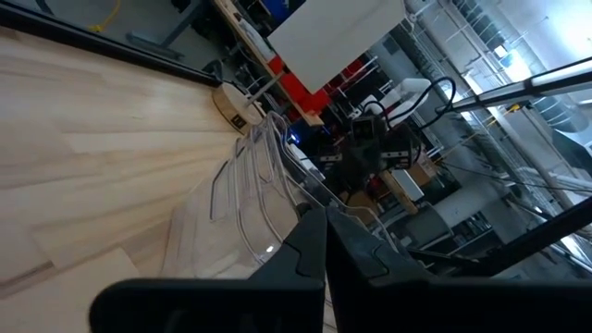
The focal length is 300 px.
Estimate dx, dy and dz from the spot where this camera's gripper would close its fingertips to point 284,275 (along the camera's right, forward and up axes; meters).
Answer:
(-0.013, -0.050, -0.002)

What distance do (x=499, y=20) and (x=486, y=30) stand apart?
21.4cm

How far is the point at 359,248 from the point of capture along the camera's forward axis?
0.07 metres

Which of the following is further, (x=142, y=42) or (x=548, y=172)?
(x=548, y=172)

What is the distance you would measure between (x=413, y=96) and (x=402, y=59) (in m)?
2.74

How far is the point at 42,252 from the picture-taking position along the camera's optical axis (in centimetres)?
19.9

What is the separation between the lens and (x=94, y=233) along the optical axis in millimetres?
237

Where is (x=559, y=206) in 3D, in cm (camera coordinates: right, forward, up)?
(369.4, 419.0, -52.8)

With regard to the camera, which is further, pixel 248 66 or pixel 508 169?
pixel 508 169

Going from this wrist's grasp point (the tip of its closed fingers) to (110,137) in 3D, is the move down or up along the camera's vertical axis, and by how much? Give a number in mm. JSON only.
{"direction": "up", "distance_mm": 54}

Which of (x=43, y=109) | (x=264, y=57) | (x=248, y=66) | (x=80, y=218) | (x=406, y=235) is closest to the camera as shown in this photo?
(x=80, y=218)

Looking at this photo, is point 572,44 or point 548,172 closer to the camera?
point 572,44

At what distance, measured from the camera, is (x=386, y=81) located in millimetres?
4392

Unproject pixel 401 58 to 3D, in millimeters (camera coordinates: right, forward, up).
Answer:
(1603, 4611, 1715)

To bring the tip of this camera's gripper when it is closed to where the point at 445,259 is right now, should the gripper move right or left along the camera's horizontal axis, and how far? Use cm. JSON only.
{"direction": "right", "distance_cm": 37.5}

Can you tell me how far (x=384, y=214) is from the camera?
9.163ft

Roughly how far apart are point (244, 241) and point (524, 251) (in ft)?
2.50

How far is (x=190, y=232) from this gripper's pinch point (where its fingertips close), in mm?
210

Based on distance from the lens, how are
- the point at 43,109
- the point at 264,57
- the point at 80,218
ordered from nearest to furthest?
the point at 80,218 → the point at 43,109 → the point at 264,57

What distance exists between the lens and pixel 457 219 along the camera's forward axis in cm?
469.2

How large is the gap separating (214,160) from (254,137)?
0.692 ft

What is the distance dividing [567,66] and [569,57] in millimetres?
776

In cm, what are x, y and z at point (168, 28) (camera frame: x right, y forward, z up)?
(-144.2, 330.5, 157.3)

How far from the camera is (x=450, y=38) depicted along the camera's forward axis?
13.253 feet

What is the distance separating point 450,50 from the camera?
406.4cm

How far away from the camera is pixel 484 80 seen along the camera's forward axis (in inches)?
158.09

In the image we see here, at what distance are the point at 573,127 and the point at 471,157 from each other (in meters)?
1.46
